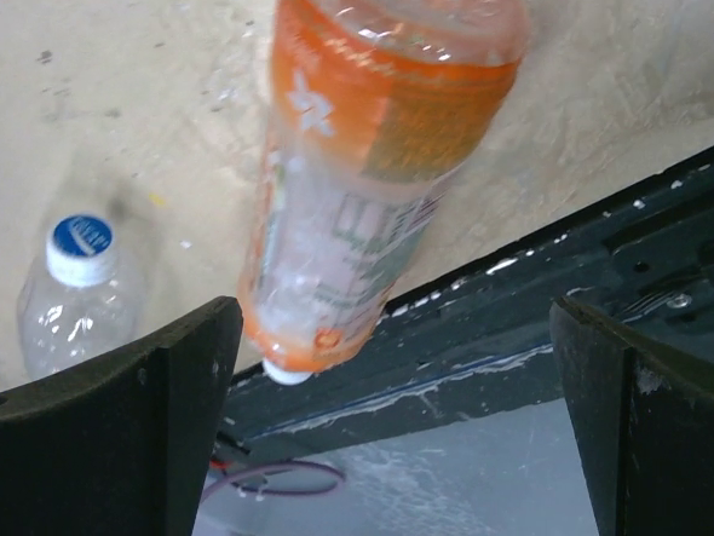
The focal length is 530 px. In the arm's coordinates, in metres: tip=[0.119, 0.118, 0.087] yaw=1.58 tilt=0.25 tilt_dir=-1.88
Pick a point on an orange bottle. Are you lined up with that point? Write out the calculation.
Orange bottle: at (403, 28)
Spot straight below the gripper: (417, 236)
Offset right in the image ≈ -0.002 m
Offset up in the image ≈ 0.072 m
Image right, in the arm's axes = (cos(yaw), sin(yaw)) = (cos(1.58), sin(1.58)) = (-0.009, 1.000)
Image up, in the arm's axes = (-sin(yaw), cos(yaw)) = (-1.000, -0.009)
Move = offset right * image right + offset up * image up = -0.002 * (-0.009, 1.000) + 0.072 * (-1.000, -0.009) = (-0.072, -0.003) m
Goal = tip + move = (0.119, 0.118) + (-0.072, -0.003) = (0.047, 0.115) m
Length of the move = sqrt((-0.072)^2 + (-0.003)^2) = 0.072 m
Lined up (within 0.02 m)? 0.072 >= 0.02, so no
